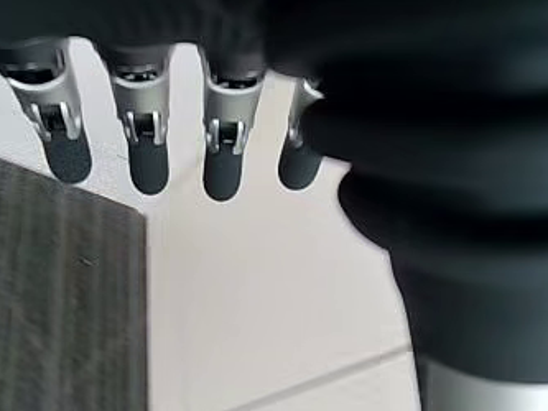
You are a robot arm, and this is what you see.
What's the depth to the spot at pixel 254,199? I need it in centimeters. Leave out the unit.
69.0
Roughly how far is the spot at pixel 344,257 from the spot at pixel 153,230 in the actual scene? I need it in centimeters. Leave out the unit.
46.6
How much farther away does the spot at pixel 153,230 sit than the spot at pixel 313,22? I need it in centimeters. Leave out the unit.
83.9
Estimate depth: the spot at pixel 334,132. I need it in centimeters. Leave out the unit.
6.2
